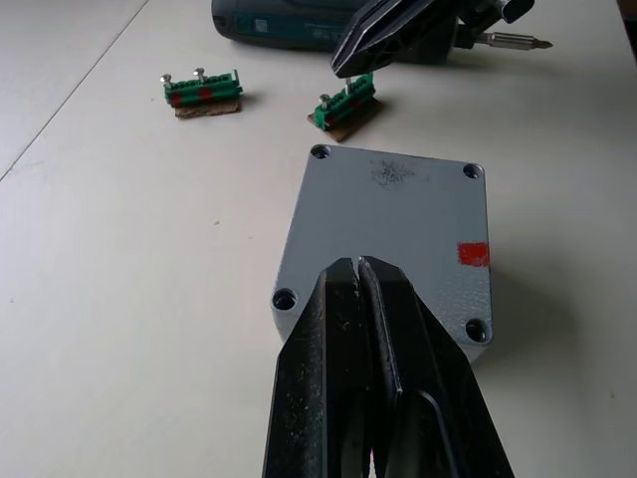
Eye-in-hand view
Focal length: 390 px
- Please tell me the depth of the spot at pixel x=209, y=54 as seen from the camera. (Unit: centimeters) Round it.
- Depth: 29 centimeters.
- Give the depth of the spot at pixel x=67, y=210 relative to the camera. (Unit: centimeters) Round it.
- That's 22 centimeters.
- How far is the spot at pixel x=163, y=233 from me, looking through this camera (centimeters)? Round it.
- It's about 21 centimeters away.
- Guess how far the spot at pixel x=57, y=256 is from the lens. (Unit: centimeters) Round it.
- Close to 21 centimeters.
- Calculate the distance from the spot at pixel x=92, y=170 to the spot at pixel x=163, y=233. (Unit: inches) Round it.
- roughly 3 inches
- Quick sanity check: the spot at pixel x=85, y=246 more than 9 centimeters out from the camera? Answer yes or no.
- Yes.
